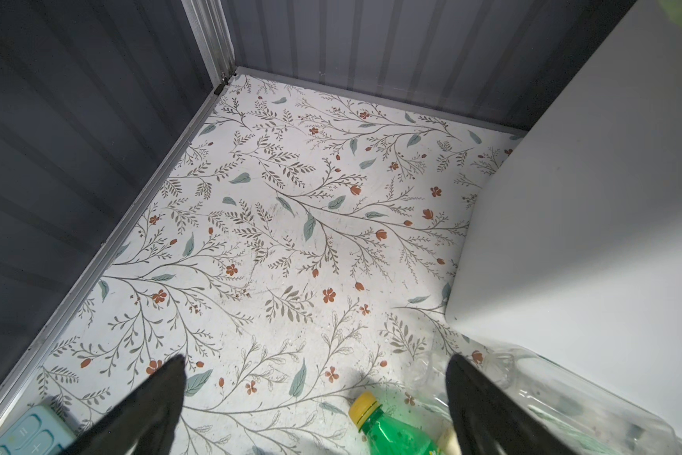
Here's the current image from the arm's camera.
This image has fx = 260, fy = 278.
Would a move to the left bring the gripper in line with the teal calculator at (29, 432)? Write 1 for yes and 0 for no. 1
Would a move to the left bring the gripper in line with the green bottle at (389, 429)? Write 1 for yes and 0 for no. 0
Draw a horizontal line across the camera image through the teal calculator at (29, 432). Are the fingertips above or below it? above
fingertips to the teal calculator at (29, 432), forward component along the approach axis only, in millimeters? roughly 82 mm
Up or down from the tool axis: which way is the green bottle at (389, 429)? down
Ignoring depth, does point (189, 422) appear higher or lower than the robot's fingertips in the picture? lower
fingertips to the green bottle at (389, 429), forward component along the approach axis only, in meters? roughly 0.071 m
